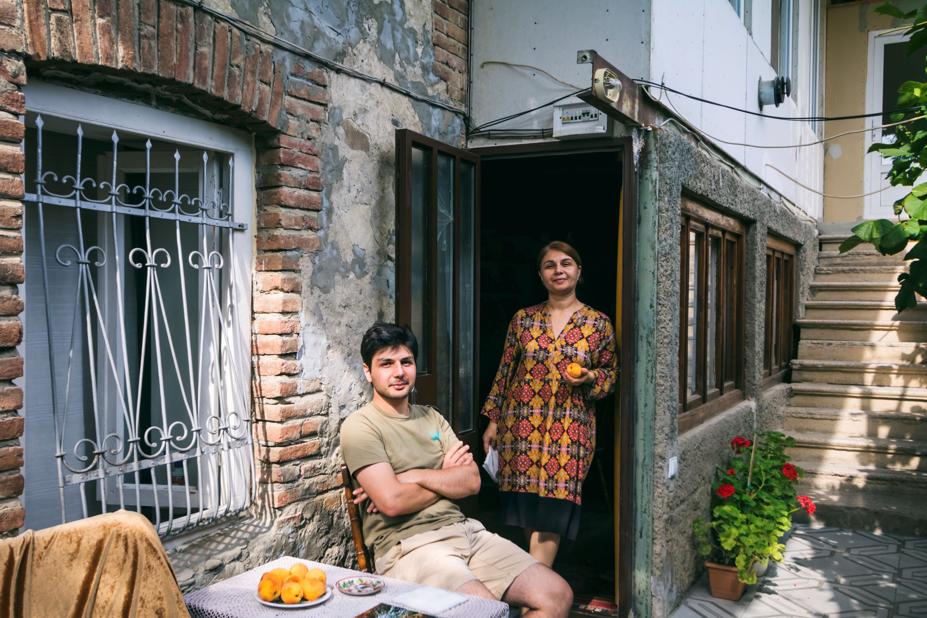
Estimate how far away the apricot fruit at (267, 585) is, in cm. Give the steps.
Endpoints: (269, 572), (269, 602)
Physical size ≈ 8.9 cm
Apparent size = 602 − 572 = 30 px
Focal length ≈ 740 px
Depth = focal length × physical size / apparent size = 740 × 8.9 / 30 = 219.5 cm
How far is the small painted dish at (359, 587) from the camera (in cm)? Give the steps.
Endpoints: (336, 587), (384, 584)
Physical size ≈ 15.0 cm
Apparent size = √((384 − 336)² + (587 − 584)²) = 48 px
Depth = focal length × physical size / apparent size = 740 × 15.0 / 48 = 231.2 cm
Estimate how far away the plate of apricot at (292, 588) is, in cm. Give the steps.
Endpoints: (257, 588), (325, 583)
Physical size ≈ 20.4 cm
Apparent size = √((325 − 257)² + (588 − 583)²) = 68 px
Depth = focal length × physical size / apparent size = 740 × 20.4 / 68 = 222.0 cm
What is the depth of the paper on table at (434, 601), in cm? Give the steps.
Endpoints: (391, 600), (466, 599)
Physical size ≈ 22.6 cm
Apparent size = √((466 − 391)² + (600 − 599)²) = 75 px
Depth = focal length × physical size / apparent size = 740 × 22.6 / 75 = 223.0 cm
